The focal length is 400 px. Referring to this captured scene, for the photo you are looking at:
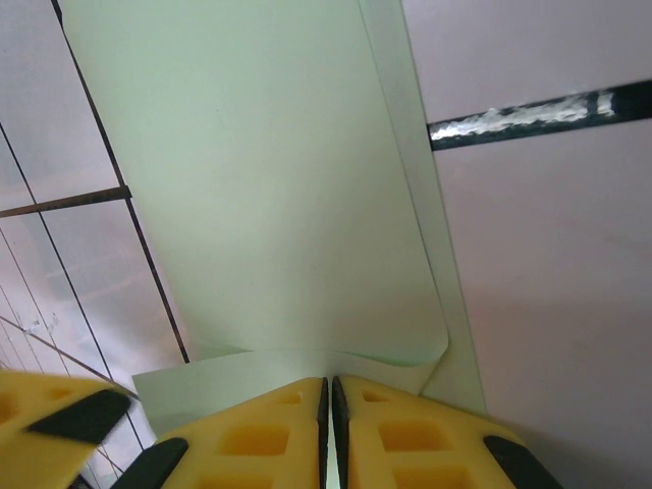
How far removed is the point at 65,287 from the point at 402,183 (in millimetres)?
213

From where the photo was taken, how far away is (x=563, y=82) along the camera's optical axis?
0.151 feet

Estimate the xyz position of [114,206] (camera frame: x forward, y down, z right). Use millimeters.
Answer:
(135, -14, -71)

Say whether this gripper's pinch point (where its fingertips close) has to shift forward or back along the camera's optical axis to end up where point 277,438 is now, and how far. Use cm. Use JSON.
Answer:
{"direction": "back", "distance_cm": 2.4}

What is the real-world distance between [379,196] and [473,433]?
4.1 cm

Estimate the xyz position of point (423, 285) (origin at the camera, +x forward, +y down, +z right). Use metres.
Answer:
(0.068, 0.006, 0.017)

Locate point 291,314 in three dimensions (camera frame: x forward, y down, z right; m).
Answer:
(0.094, 0.015, -0.008)

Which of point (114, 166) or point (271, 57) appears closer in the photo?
point (271, 57)

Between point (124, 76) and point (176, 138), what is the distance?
23mm

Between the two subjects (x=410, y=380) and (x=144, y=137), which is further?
(x=144, y=137)

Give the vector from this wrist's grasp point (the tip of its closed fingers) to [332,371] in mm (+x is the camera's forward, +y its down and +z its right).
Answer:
(0, -6, 0)

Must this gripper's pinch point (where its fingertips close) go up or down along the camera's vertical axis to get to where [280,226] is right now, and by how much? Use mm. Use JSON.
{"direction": "up", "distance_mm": 39}

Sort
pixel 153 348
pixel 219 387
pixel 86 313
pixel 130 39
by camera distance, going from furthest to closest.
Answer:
1. pixel 86 313
2. pixel 153 348
3. pixel 219 387
4. pixel 130 39

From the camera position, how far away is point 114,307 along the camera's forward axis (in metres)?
0.17

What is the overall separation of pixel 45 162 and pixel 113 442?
0.21m

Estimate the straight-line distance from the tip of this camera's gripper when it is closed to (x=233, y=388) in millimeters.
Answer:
39

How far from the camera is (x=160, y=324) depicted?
0.15 m

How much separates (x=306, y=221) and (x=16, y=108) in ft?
0.50

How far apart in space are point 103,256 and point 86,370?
0.13 metres

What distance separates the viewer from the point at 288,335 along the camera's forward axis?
0.10m

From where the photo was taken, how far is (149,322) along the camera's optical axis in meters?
0.15

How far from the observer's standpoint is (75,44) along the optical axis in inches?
4.41

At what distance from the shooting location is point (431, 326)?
0.07 metres

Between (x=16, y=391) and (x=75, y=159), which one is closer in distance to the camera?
(x=16, y=391)

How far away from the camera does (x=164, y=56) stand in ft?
0.29

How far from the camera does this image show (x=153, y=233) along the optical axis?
12.5cm

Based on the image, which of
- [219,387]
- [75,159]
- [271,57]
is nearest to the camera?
[271,57]
